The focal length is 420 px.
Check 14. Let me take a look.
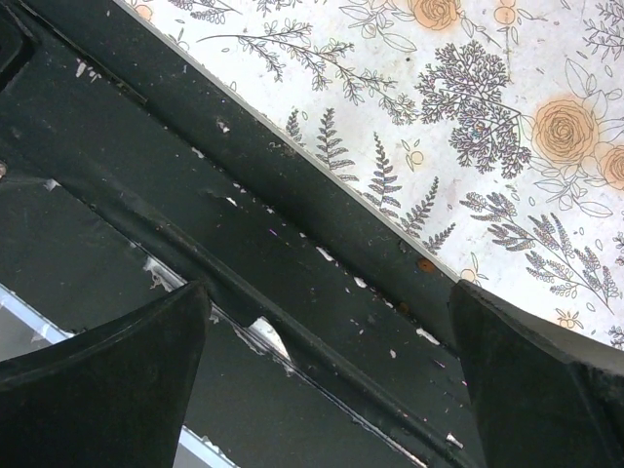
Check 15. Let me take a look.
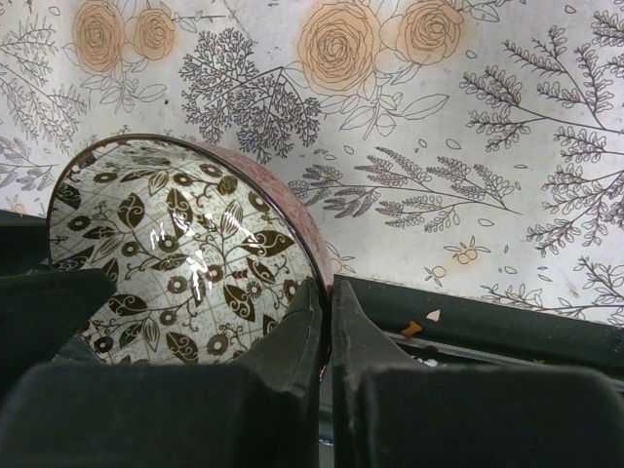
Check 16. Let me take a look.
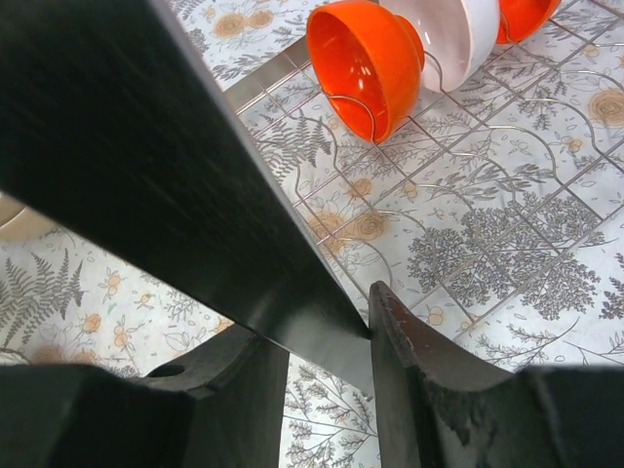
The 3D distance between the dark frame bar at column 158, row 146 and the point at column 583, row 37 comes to 0.476 metres.
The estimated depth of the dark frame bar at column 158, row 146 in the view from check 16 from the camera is 0.052 metres.
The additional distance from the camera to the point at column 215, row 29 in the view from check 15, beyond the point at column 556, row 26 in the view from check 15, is 0.058 metres.
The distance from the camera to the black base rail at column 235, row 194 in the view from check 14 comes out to 0.234 metres.
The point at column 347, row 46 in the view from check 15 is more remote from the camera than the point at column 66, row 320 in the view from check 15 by 0.043 metres.
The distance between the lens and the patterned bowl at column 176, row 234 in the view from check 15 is 0.193 metres.
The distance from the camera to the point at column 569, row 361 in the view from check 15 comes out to 0.182 metres.
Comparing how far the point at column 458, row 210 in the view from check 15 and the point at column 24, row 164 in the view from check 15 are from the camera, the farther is the point at column 24, row 164 in the view from check 15.
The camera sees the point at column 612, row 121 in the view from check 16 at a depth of 0.354 metres.
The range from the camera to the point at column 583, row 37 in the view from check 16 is 0.393 metres.
